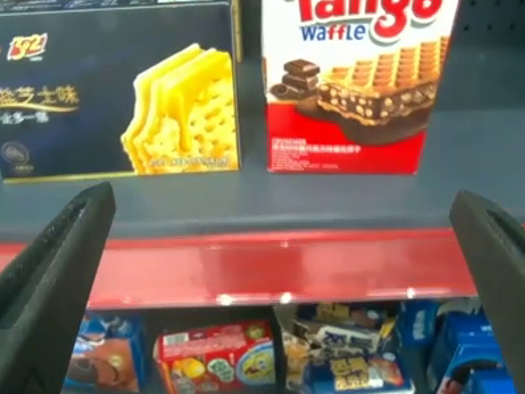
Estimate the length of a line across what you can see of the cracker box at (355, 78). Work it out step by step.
True span ≈ 9.8 cm
Opposite edges: (264, 78), (439, 78)
Span in pixels = 439 − 264 = 175 px
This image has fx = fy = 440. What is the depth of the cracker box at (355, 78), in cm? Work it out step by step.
Depth = focal length × true span / span in pixels = 440 × 9.8 / 175 = 24.6 cm
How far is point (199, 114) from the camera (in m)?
0.268
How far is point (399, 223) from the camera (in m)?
0.257
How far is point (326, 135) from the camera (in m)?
0.274
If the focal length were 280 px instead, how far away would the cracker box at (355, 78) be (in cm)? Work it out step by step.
Depth = focal length × true span / span in pixels = 280 × 9.8 / 175 = 15.7 cm
